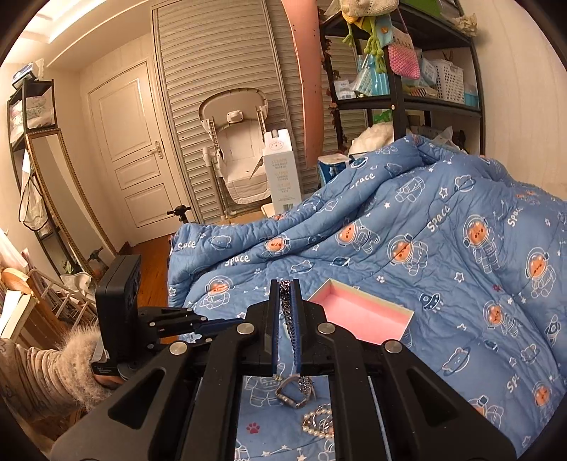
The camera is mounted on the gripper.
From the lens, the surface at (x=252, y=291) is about 0.517 m away.
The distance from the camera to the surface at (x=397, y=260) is 0.463 m.
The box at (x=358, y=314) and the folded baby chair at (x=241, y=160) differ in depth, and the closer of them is the box.
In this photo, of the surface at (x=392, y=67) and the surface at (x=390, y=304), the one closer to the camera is the surface at (x=390, y=304).
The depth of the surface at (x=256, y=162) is 1.511 m.
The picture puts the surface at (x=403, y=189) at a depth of 0.443 m.
